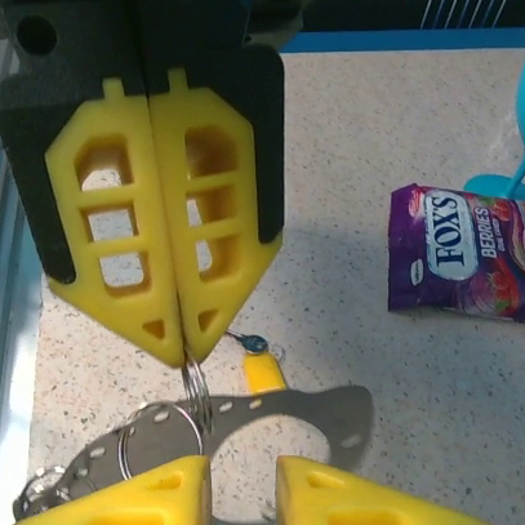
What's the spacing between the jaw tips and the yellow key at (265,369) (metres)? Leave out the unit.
0.24

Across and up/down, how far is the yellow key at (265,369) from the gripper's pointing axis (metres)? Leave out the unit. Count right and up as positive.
(0.02, -0.12)

